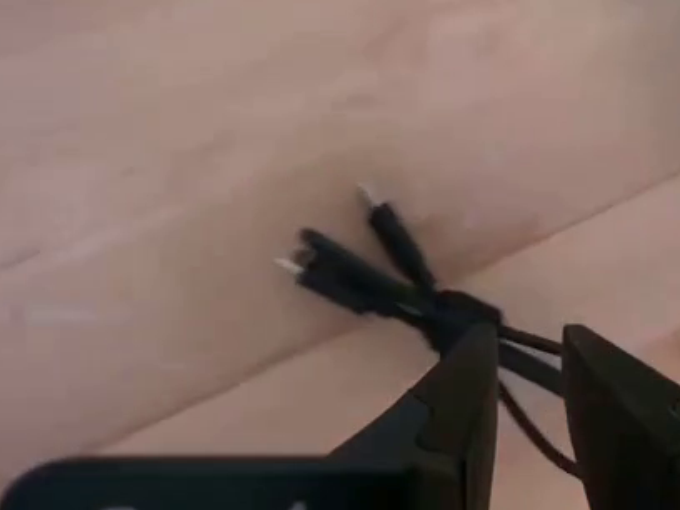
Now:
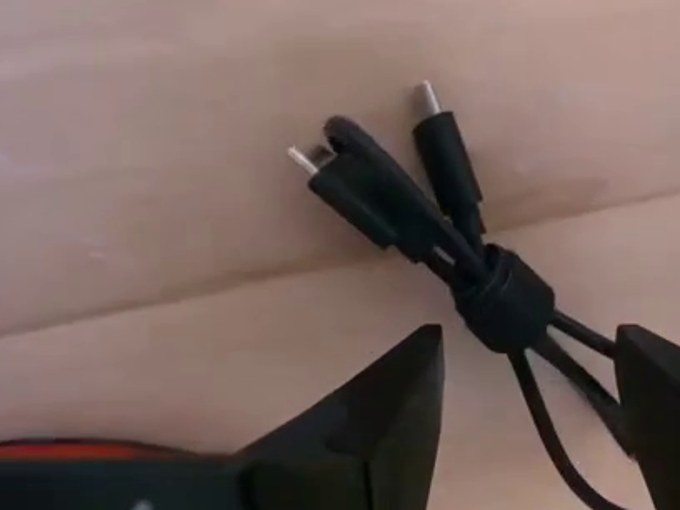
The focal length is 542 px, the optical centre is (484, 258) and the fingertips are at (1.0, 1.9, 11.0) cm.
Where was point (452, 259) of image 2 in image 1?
[415, 309]
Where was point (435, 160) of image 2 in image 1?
[388, 240]
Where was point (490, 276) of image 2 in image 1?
[443, 315]
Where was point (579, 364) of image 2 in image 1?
[551, 366]
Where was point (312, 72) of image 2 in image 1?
[283, 197]
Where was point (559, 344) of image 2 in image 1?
[527, 353]
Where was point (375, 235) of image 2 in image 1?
[354, 306]
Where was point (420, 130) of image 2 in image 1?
[372, 219]
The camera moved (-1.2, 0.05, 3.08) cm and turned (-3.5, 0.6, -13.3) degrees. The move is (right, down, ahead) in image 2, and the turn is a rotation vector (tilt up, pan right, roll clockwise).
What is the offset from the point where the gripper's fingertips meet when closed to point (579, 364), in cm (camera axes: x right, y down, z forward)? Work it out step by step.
In image 1: (551, 366)
Lens distortion: small
Without the rotation = (551, 366) rotated by (3.5, -0.6, 13.3) degrees = (522, 344)
Parallax in x = 522 - 579 = -57 px
Pixels from centre = 522 - 484 = 38 px
Depth = (focal length × move right - pixels from centre × move ahead) / parallax = (542 × (-1.2) - 38 × 3.08) / (-57) = (-650.4 - 117.04) / (-57) = -767.44 / (-57) = 13.5 cm
Right of the camera = (x - centre x) × depth / focal length = (579 - 484) × 13.5 / 542 = 2.4 cm
Down from the camera = (y - centre y) × depth / focal length = (364 - 258) × 13.5 / 542 = 2.6 cm
Offset = (right, down, depth) - fingertips = (2.4, 2.6, 13.5) - (1.0, 1.9, 11.0) = (1.4, 0.7, 2.5) cm
Between the fingers? no
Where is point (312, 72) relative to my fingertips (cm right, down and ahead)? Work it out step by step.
In image 1: (283, 197)
Lens distortion: small
Without the rotation = (283, 197) rotated by (3.5, -0.6, 13.3) degrees = (298, 117)
Parallax in y = 117 - 72 = 45 px
Pixels from centre = 117 - 258 = -141 px
Depth = (focal length × move down - pixels from centre × move ahead) / parallax = (542 × 0.05 - (-141) × 3.08) / 45 = (27.1 - (-434.28)) / 45 = 461.38 / 45 = 10.3 cm
Right of the camera = (x - centre x) × depth / focal length = (312 - 484) × 10.3 / 542 = -3.3 cm
Down from the camera = (y - centre y) × depth / focal length = (72 - 258) × 10.3 / 542 = -3.5 cm
Offset = (right, down, depth) - fingertips = (-3.3, -3.5, 10.3) - (1.0, 1.9, 11.0) = (-4.3, -5.4, -0.7) cm
Between the fingers? no
